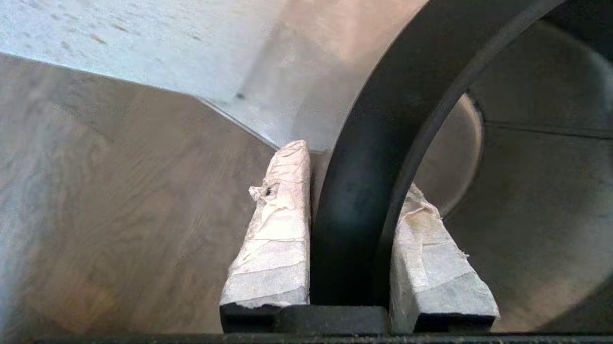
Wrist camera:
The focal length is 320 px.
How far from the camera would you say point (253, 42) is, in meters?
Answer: Approx. 0.447 m.
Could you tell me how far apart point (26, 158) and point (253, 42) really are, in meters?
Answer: Approx. 0.439 m.
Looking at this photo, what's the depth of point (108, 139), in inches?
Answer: Approx. 20.2 in.
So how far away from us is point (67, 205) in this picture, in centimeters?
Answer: Approx. 54.2 cm.
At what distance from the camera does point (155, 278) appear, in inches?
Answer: Approx. 20.4 in.
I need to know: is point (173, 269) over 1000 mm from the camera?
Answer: No.
